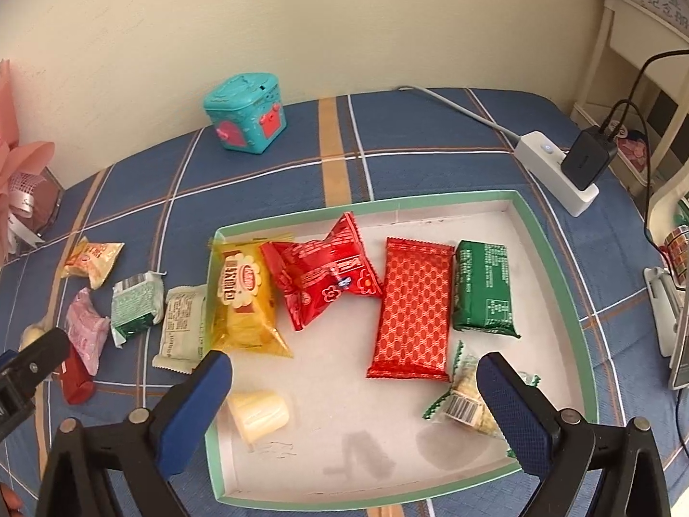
Query: Moving your eyes downward from the top of the picture, which do you hit first: the white power strip or the long red patterned packet at (412, 340)?
Result: The white power strip.
Query: Someone behind the camera is looking at the white power strip. Which way should they turn their head to see the long red patterned packet at (412, 340), right or left?
Result: Left.
Query: Which way would a fan aimed from the long red patterned packet at (412, 340) at the white power strip push the air, right or left as seen by the camera?
Result: Right.
